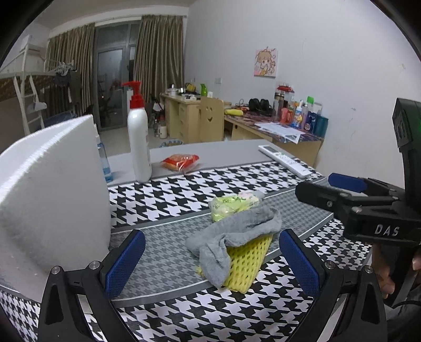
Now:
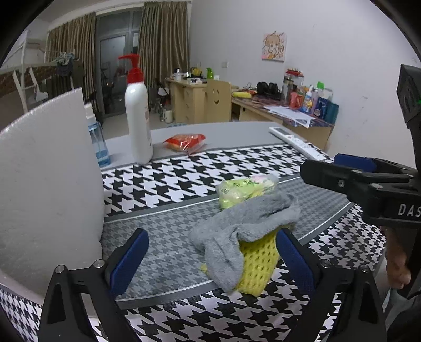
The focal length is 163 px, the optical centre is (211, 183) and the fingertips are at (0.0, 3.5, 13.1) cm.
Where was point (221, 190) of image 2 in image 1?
[213, 205]
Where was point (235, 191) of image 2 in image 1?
[224, 206]
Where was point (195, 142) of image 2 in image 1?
[190, 162]
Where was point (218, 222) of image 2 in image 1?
[210, 232]
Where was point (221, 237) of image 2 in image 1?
[213, 243]
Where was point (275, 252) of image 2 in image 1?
[258, 257]
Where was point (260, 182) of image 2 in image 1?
[247, 198]
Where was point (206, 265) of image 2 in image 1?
[201, 266]
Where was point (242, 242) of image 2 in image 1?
[229, 247]
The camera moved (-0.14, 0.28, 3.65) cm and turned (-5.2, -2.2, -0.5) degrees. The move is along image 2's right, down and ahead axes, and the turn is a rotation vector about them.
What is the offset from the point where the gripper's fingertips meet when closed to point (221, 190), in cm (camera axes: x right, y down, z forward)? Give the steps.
In image 1: (213, 205)
Lens distortion: small
With the camera's turn undone = (213, 205) rotated by (5.2, 2.2, 0.5) degrees = (219, 190)
Shift in x = 219 − 221 = -2 px, too small to triangulate
Depth ≈ 19.9 cm
Right of the camera = (x − centre x) × depth / focal length = (221 − 211) × 19.9 / 163 = 1.2 cm
Down from the camera = (y − centre y) × depth / focal length = (190 − 183) × 19.9 / 163 = 0.9 cm
From the fingertips = (right, down, depth) − fingertips = (1.2, 0.9, 19.9) − (0.0, 3.5, 13.1) = (1.2, -2.6, 6.8) cm
Between the fingers? no
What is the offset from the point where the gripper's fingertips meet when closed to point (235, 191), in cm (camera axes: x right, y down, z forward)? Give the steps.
In image 1: (224, 206)
Lens distortion: small
With the camera's turn undone = (224, 206) rotated by (5.2, 2.2, 0.5) degrees = (230, 191)
Shift in x = 230 − 235 = -5 px, too small to triangulate
Depth ≈ 18.8 cm
Right of the camera = (x − centre x) × depth / focal length = (235 − 211) × 18.8 / 163 = 2.8 cm
Down from the camera = (y − centre y) × depth / focal length = (191 − 183) × 18.8 / 163 = 0.9 cm
From the fingertips = (right, down, depth) − fingertips = (2.8, 0.9, 18.8) − (0.0, 3.5, 13.1) = (2.8, -2.6, 5.7) cm
Between the fingers? no
